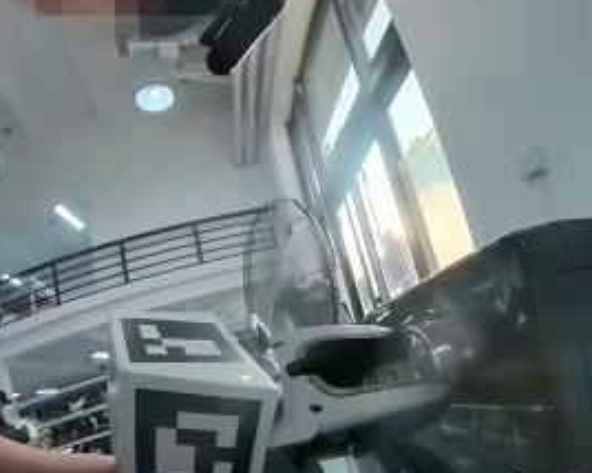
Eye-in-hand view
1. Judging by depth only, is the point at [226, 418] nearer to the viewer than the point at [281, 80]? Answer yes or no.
Yes.
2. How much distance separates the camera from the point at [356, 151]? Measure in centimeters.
302 centimetres.
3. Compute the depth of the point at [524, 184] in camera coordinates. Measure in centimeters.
95 centimetres.
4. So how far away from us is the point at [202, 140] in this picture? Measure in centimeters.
642 centimetres.
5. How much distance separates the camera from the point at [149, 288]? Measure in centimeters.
553 centimetres.
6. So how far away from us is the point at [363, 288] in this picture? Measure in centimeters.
339 centimetres.
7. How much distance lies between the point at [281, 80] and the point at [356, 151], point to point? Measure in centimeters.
226 centimetres.
